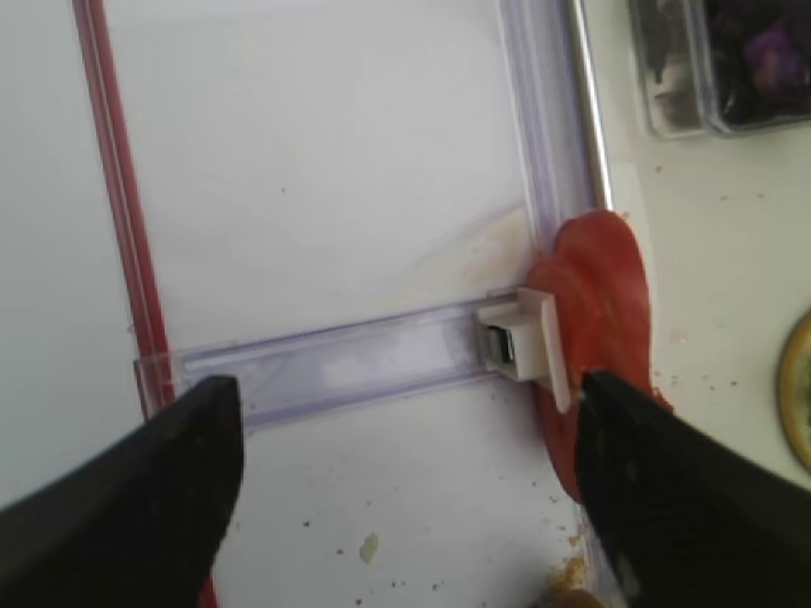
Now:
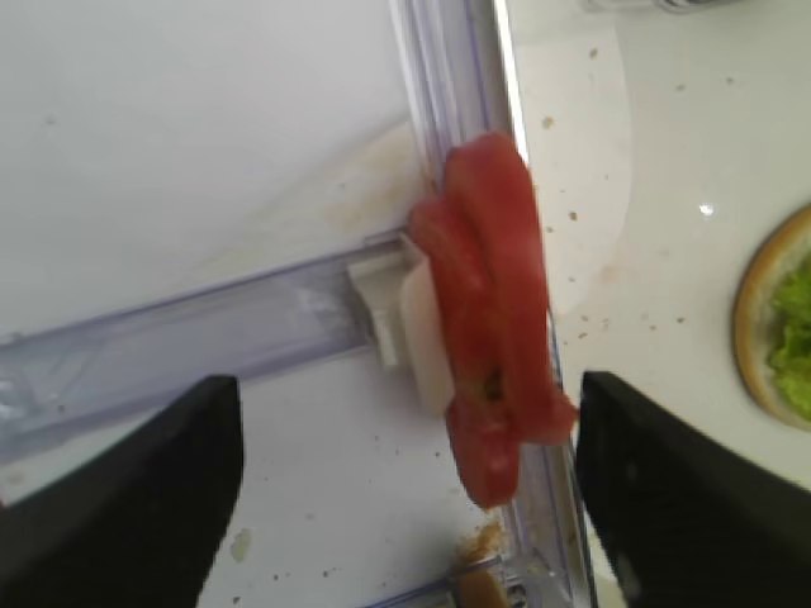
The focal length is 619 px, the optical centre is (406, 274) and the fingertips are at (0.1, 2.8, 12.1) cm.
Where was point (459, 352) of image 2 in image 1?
[578, 365]
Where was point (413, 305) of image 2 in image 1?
[548, 326]
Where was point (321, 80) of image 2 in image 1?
[465, 174]
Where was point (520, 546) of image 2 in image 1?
[601, 581]
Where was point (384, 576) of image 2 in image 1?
[484, 596]
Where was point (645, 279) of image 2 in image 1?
[705, 345]
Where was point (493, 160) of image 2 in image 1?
[605, 224]
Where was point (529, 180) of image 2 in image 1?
[633, 237]
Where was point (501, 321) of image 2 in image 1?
[614, 339]
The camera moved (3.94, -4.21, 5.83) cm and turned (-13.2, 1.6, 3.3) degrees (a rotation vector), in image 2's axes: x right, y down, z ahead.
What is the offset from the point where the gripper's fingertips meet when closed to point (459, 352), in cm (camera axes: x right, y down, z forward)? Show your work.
Match in image 1: (578, 365)
Lens distortion: small
With the camera's turn undone = (578, 365) rotated by (13.2, -1.6, -3.3) degrees = (559, 212)
Shift in y = 212 - 352 = -140 px
Pixels from centre = 212 - 274 = -62 px
Depth = (focal length · move down - pixels from centre · move ahead) / shift = (619 · (-4.21) - (-62) · 5.83) / (-140) = (-2605.99 - (-361.46)) / (-140) = -2244.53 / (-140) = 16.0 cm
Right of the camera = (x - centre x) · depth / focal length = (459 - 406) · 16.0 / 619 = 1.4 cm
Down from the camera = (y - centre y) · depth / focal length = (352 - 274) · 16.0 / 619 = 2.0 cm
Offset = (right, down, depth) - fingertips = (1.4, 2.0, 16.0) - (0.1, 2.8, 12.1) = (1.3, -0.8, 3.9) cm
Between the fingers? no
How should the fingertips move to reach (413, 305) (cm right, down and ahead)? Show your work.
Match in image 1: (548, 326)
Lens distortion: small
With the camera's turn undone = (548, 326) rotated by (13.2, -1.6, -3.3) degrees = (530, 175)
Shift in y = 175 - 305 = -130 px
Pixels from centre = 175 - 274 = -99 px
Depth = (focal length · move down - pixels from centre · move ahead) / shift = (619 · (-4.21) - (-99) · 5.83) / (-130) = (-2605.99 - (-577.17)) / (-130) = -2028.82 / (-130) = 15.6 cm
Right of the camera = (x - centre x) · depth / focal length = (413 - 406) · 15.6 / 619 = 0.2 cm
Down from the camera = (y - centre y) · depth / focal length = (305 - 274) · 15.6 / 619 = 0.8 cm
Offset = (right, down, depth) - fingertips = (0.2, 0.8, 15.6) - (0.1, 2.8, 12.1) = (0.1, -2.0, 3.5) cm
Between the fingers? no
